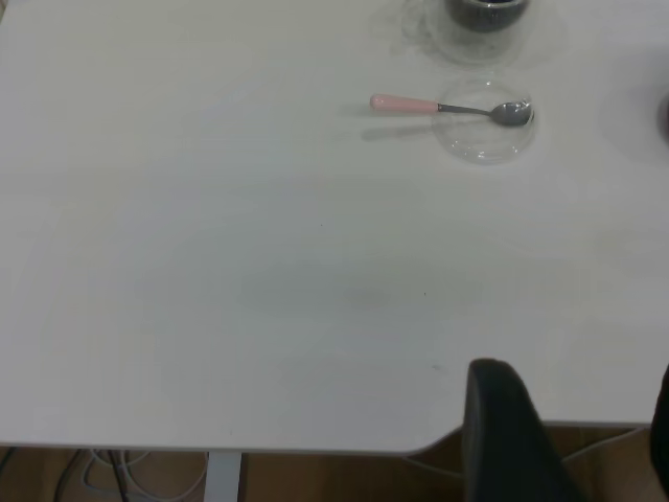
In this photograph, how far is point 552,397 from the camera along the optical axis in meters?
0.46

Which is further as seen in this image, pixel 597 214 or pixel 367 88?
pixel 367 88

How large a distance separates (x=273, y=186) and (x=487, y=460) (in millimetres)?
469

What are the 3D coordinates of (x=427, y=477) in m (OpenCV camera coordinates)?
(0.149, 0.383, 1.126)

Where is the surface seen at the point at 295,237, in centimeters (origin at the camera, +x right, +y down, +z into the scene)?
(-3.8, -1.7, 52.0)

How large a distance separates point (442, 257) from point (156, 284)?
22.7 cm

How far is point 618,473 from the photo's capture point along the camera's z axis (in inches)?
44.98

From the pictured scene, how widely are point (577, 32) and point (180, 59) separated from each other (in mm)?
372

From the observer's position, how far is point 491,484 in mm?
81

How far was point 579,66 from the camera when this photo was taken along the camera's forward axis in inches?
23.11

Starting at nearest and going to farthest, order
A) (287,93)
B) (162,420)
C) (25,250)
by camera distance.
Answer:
(162,420), (25,250), (287,93)

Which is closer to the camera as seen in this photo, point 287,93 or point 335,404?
point 335,404

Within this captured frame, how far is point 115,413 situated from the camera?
18.23 inches

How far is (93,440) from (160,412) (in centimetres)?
4.8

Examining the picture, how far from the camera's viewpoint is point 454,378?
46.8 cm

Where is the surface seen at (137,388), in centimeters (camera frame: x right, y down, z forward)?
(-14.9, 9.5, 47.0)

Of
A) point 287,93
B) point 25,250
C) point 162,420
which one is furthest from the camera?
point 287,93

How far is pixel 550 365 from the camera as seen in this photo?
47.0 centimetres

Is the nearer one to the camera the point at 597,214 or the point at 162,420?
the point at 162,420

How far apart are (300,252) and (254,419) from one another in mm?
136

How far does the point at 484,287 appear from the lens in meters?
0.50

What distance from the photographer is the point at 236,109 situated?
22.70 inches

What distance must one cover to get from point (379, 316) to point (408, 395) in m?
0.06
